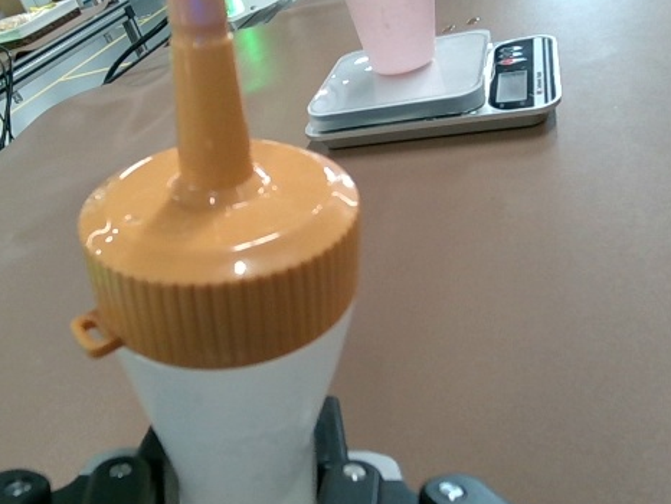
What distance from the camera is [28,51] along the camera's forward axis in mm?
1499

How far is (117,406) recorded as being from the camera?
1.009 ft

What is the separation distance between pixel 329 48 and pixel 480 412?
58.1 centimetres

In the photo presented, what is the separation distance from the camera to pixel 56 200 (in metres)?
0.557

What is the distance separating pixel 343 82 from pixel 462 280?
10.04 inches

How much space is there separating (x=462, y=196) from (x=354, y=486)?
291 millimetres

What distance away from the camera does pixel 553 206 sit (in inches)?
13.71

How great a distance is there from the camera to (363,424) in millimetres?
261

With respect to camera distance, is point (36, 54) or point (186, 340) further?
point (36, 54)

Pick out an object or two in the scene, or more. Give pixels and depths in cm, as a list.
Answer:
- sauce [238,354]: 8.9 cm

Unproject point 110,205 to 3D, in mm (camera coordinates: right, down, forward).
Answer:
(-39, -8, 92)

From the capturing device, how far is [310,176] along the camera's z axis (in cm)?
10.0

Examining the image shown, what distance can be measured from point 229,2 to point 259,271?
0.997m

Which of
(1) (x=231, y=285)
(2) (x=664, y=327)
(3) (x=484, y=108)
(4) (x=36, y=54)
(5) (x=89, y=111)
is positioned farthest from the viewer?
(4) (x=36, y=54)

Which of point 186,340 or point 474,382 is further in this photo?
point 474,382

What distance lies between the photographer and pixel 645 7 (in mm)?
548

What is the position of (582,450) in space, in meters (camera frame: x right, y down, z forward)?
(0.096, 0.077, 0.227)

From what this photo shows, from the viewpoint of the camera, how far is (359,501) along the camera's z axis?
109mm
